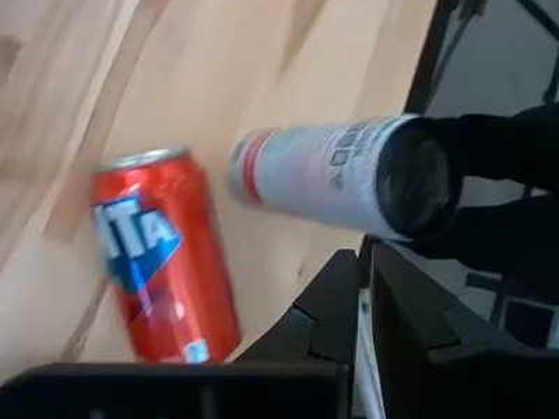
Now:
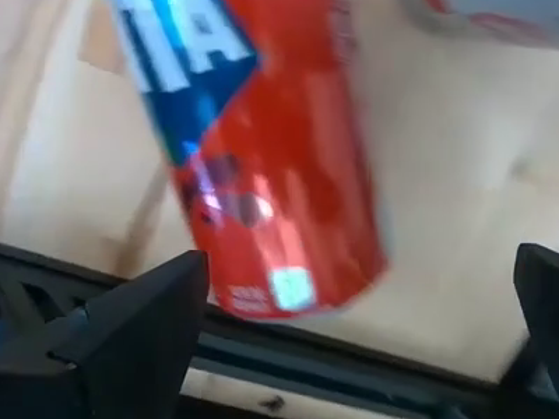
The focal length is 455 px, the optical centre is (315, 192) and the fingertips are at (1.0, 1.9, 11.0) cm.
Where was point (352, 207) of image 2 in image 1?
[224, 305]
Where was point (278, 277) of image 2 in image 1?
[188, 347]
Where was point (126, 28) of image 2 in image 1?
[110, 229]
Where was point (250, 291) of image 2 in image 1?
[172, 357]
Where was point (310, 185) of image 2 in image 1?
[205, 295]
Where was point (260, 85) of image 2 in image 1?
[181, 249]
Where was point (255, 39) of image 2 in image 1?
[177, 230]
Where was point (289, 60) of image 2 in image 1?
[190, 233]
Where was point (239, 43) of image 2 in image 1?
[171, 233]
